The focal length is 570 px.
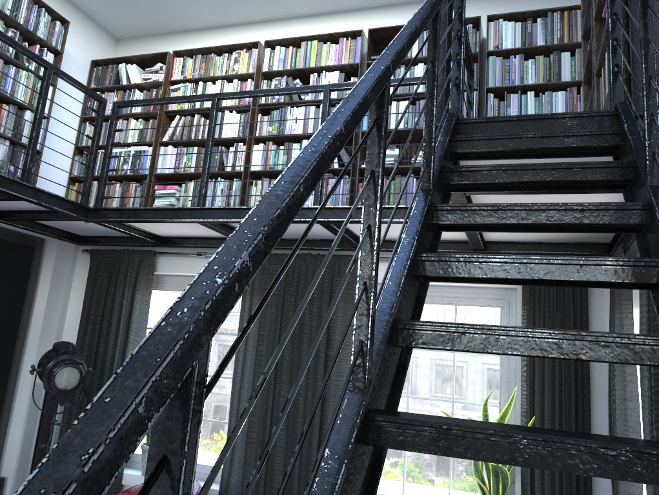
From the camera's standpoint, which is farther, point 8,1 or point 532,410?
point 8,1

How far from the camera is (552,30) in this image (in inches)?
156

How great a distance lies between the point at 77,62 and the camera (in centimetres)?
516

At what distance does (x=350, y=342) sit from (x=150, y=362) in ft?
12.5

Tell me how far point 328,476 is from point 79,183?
5.02m

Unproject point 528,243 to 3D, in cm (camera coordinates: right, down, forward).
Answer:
(137, -3, 393)

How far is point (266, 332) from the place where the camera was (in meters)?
4.37

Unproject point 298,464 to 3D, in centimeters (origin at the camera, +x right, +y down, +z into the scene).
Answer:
(-22, 152, 407)

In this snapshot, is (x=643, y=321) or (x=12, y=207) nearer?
(x=643, y=321)

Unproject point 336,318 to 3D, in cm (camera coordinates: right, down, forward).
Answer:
(5, 52, 425)

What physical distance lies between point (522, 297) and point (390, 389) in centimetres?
291

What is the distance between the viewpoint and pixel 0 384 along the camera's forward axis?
4.67 m

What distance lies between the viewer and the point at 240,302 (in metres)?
4.77

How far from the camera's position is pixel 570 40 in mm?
3908

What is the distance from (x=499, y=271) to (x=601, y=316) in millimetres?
2813

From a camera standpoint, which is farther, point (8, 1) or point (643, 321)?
point (8, 1)

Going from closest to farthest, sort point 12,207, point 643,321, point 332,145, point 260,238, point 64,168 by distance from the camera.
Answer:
point 260,238 < point 332,145 < point 643,321 < point 12,207 < point 64,168

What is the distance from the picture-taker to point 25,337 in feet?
16.0

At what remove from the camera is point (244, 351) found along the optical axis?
4.40 metres

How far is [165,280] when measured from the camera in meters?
5.03

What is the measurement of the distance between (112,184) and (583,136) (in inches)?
130

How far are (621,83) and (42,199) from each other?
338 cm

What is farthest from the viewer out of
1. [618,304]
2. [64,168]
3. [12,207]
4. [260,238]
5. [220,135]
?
[64,168]
